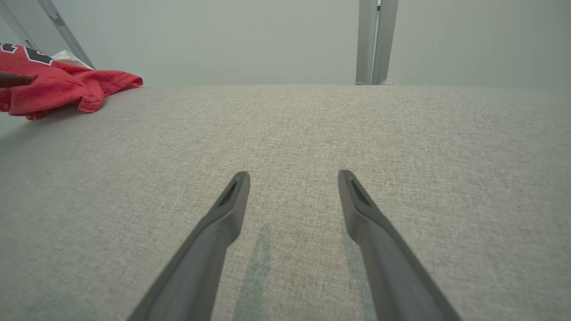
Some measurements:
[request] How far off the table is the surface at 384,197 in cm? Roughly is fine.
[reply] It's 0 centimetres up.
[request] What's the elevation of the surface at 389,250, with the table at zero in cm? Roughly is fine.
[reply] It's 5 centimetres up.
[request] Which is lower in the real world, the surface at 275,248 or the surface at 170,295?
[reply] The surface at 275,248 is lower.
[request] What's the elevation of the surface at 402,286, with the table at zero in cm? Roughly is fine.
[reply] It's 5 centimetres up.
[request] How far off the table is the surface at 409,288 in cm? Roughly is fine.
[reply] It's 5 centimetres up.
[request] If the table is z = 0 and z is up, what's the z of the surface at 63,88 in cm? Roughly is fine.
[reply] It's 4 centimetres up.
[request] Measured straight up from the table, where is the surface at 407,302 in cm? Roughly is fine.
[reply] Its height is 5 centimetres.
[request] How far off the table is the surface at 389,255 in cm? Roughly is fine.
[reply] Its height is 5 centimetres.
